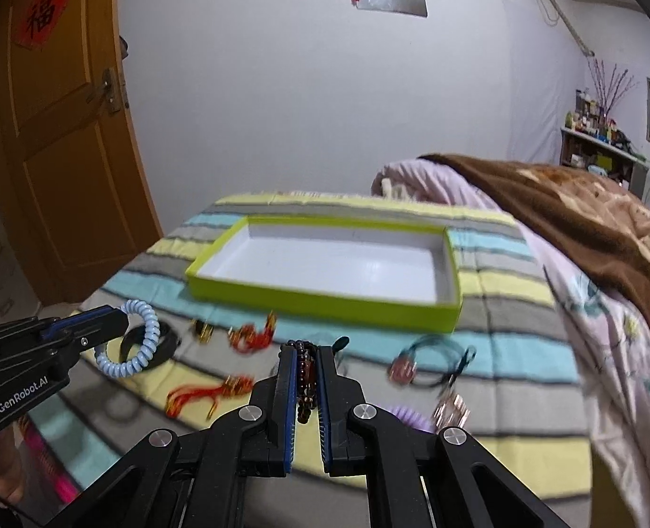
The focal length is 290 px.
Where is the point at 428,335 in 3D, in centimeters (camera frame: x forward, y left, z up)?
(24.2, -9.3, -6.2)

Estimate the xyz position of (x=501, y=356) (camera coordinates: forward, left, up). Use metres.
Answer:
(0.210, -0.155, -0.077)

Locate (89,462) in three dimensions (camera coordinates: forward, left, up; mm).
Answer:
(128, 181, -153)

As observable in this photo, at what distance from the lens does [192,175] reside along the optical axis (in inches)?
50.21

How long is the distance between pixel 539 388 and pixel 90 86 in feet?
4.464

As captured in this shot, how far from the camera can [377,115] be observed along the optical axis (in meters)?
1.306

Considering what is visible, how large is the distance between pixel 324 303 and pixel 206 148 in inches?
49.66

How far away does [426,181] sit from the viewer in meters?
0.674

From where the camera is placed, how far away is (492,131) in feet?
4.739

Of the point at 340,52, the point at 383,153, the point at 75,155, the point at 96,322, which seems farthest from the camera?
the point at 383,153

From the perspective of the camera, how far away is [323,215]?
0.471m

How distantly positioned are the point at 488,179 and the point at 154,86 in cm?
138.7

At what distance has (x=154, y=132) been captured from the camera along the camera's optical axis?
111.0cm

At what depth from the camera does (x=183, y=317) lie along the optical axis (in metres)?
0.281

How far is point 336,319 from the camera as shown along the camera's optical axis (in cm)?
26.3

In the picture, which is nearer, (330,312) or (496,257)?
(330,312)

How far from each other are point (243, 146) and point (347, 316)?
1241 millimetres

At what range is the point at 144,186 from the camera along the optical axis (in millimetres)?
921

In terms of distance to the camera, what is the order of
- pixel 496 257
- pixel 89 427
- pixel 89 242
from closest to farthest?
pixel 89 427
pixel 496 257
pixel 89 242

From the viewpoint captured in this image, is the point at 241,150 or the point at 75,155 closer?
the point at 75,155

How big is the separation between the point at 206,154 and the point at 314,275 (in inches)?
46.89

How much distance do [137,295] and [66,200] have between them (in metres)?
1.089

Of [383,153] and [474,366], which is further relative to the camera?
[383,153]
